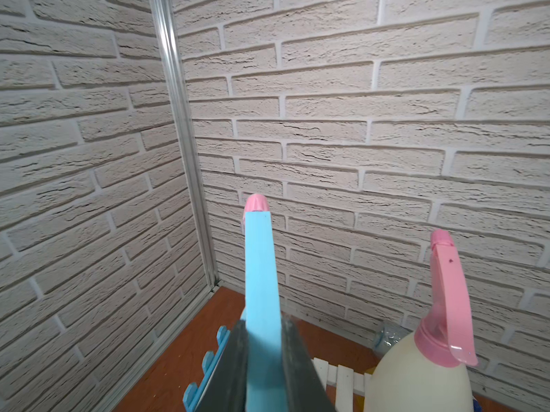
1. From this vantage point, how far off is the cream bottle near <420, 378>? A rough figure will do.
It's about 20 cm away.
2. Tell me the distance from the camera to the spot at pixel <188, 133>. A rough figure will do.
About 66 cm.
3. between the spot at pixel <298, 35> and the spot at pixel <408, 44> which is further from camera
the spot at pixel <298, 35>
4. how far away is the cream bottle near <420, 378> from the spot at pixel <374, 340>
A rough figure will do.
My estimate is 49 cm.
5. I need to know if the spot at pixel <446, 103> is closer than 90 cm to the camera. True or false?
true
